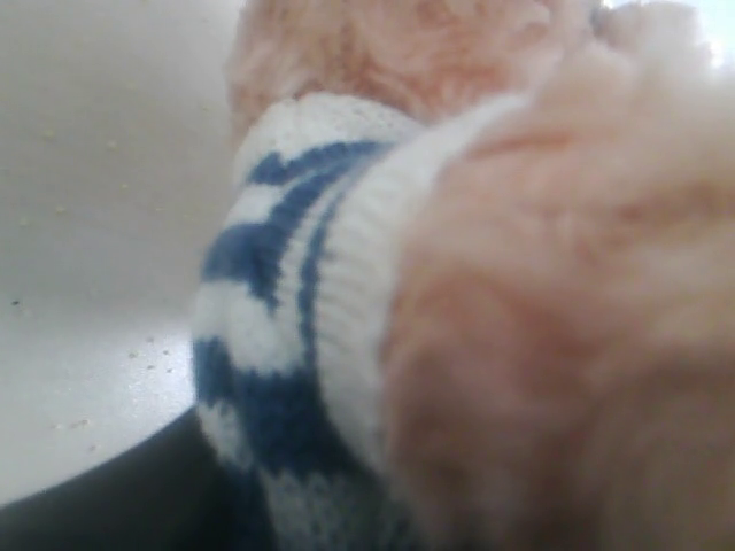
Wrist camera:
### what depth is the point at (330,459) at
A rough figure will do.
66mm

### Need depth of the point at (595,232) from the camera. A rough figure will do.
60mm

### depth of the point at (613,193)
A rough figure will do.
60mm

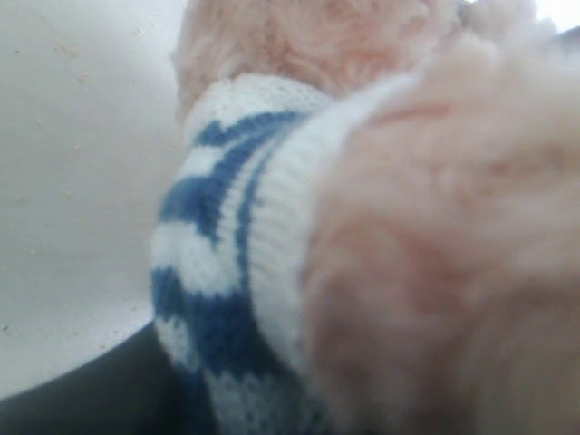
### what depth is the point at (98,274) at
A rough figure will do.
185mm

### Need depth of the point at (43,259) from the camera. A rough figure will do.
160mm

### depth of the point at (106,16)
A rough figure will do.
197mm

